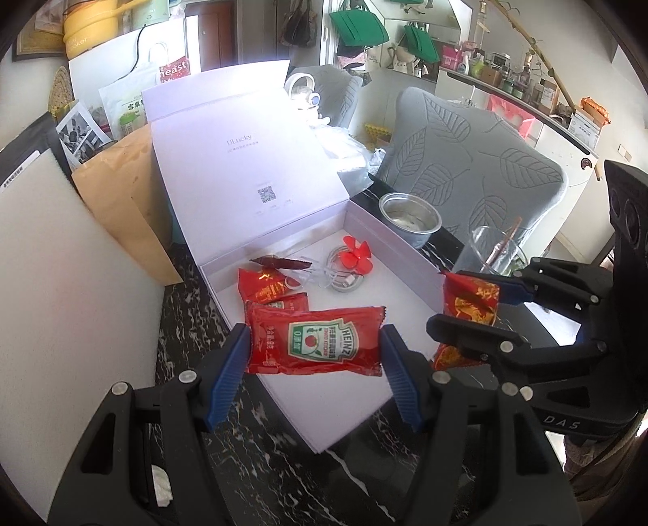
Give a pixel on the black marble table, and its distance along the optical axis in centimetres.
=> (251, 461), 17.6 cm
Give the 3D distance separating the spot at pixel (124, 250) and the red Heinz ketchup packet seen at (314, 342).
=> 26.2 cm
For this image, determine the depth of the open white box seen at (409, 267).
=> 30.5 cm
